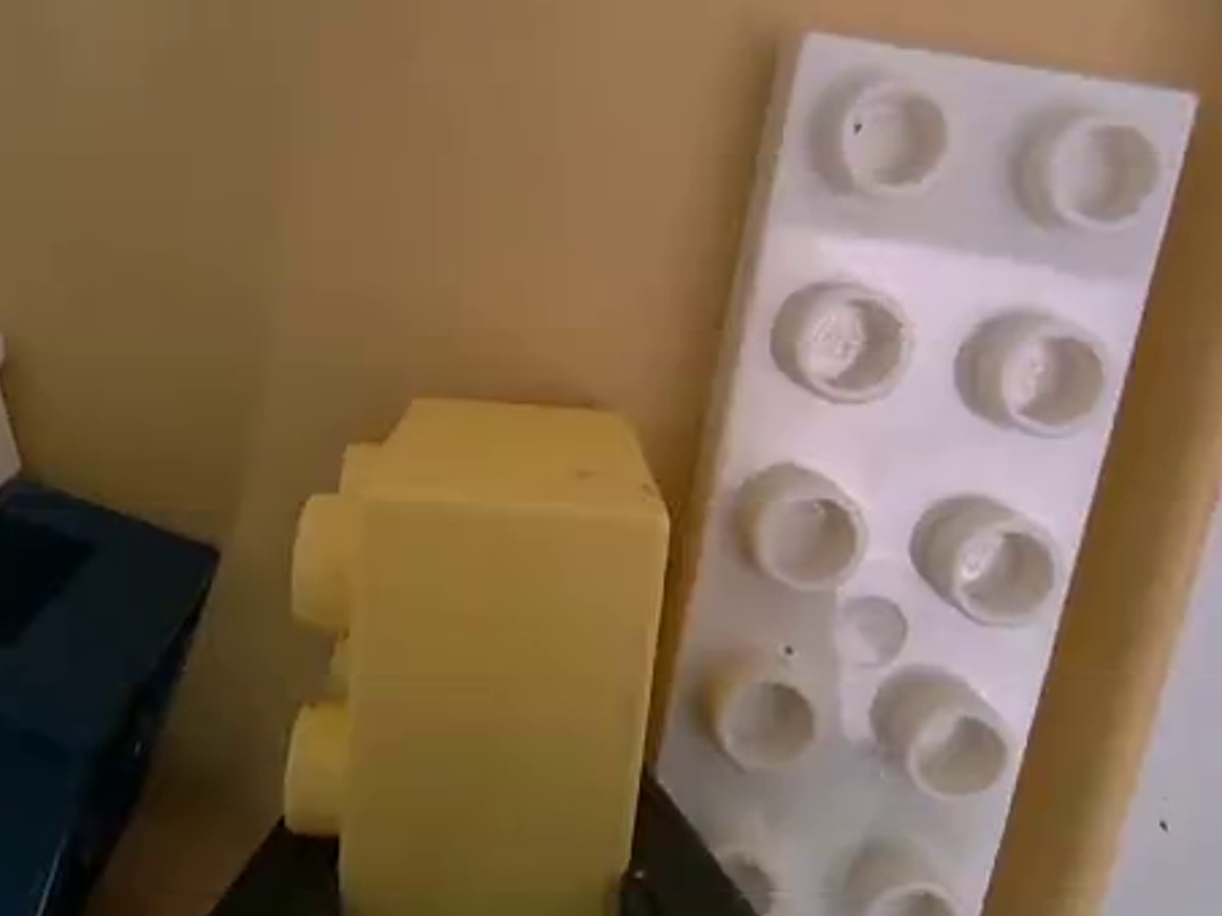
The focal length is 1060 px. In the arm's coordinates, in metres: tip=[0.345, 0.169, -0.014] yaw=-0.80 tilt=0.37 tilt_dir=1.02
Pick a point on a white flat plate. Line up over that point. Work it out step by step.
White flat plate: pixel (936, 497)
Going straight down, the gripper lands at: (475, 808)
Gap right in the image ~ 0.040 m
Gap up in the image ~ 0.028 m
Image right, in the arm's axes = (cos(yaw), sin(yaw)) = (cos(-0.80), sin(-0.80)) = (0.697, -0.717)
Image up, in the arm's axes = (-sin(yaw), cos(yaw)) = (0.717, 0.697)
Move = gap right * image right + gap up * image up = 0.040 * (0.697, -0.717) + 0.028 * (0.717, 0.697) = (0.048, -0.009) m
New position = tip + move = (0.345, 0.169) + (0.048, -0.009) = (0.393, 0.160) m
Length of the move = sqrt(0.048**2 + (-0.009)**2) = 0.049 m
Lined up before moving (within 0.02 m)? 0.049 >= 0.02, so no
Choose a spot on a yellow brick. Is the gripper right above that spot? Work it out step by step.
Yellow brick: pixel (502, 714)
Going straight down, the gripper lands at: (475, 808)
Gap right in the image ~ 0.004 m
Gap up in the image ~ 0.017 m
Image right, in the arm's axes = (cos(yaw), sin(yaw)) = (cos(-0.80), sin(-0.80)) = (0.697, -0.717)
Image up, in the arm's axes = (-sin(yaw), cos(yaw)) = (0.717, 0.697)
Move = gap right * image right + gap up * image up = 0.004 * (0.697, -0.717) + 0.017 * (0.717, 0.697) = (0.015, 0.009) m
New position = tip + move = (0.345, 0.169) + (0.015, 0.009) = (0.360, 0.178) m
Length of the move = sqrt(0.015**2 + 0.009**2) = 0.017 m
Lined up (within 0.02 m)? 0.017 < 0.02, so yes
